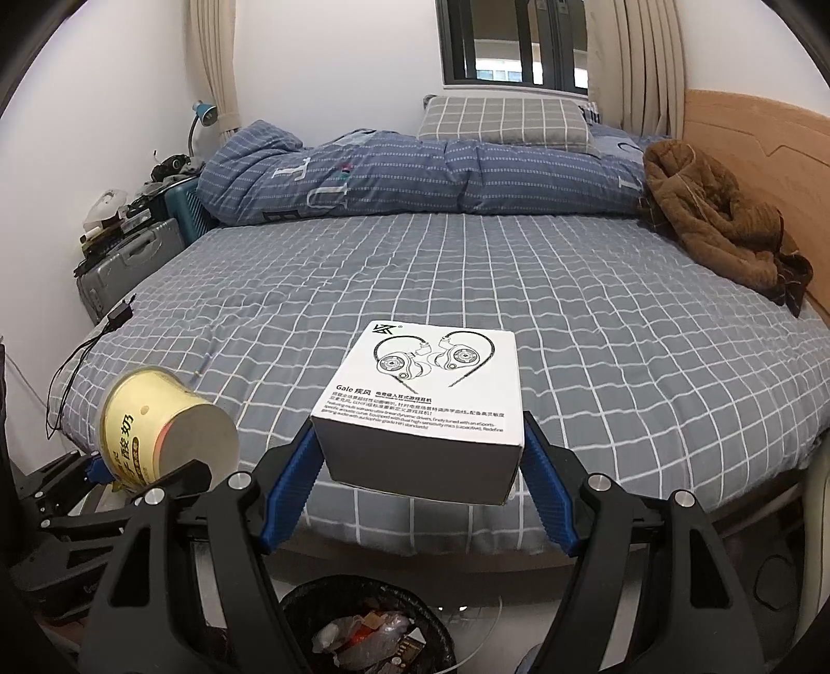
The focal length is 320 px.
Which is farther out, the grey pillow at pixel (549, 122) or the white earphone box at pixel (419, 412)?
Ranking the grey pillow at pixel (549, 122) and the white earphone box at pixel (419, 412) by depth, the farther comes out as the grey pillow.
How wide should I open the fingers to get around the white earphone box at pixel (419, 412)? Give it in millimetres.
The width of the white earphone box at pixel (419, 412) is 69 millimetres.
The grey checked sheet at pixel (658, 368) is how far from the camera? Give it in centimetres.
The estimated depth of the grey checked sheet at pixel (658, 368) from the camera is 32.2 centimetres.
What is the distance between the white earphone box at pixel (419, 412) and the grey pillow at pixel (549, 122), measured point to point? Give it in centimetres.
The real-world distance between the white earphone box at pixel (419, 412) and the grey pillow at pixel (549, 122) is approximately 112.3 centimetres.
